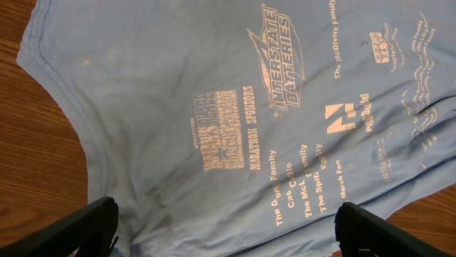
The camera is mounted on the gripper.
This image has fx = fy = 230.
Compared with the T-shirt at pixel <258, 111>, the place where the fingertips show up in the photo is lower.
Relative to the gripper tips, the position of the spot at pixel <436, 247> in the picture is lower.
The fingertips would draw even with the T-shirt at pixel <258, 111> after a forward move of 17.9 cm.
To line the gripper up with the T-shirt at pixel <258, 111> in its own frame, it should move 3.5 cm to the right and 2.7 cm down.
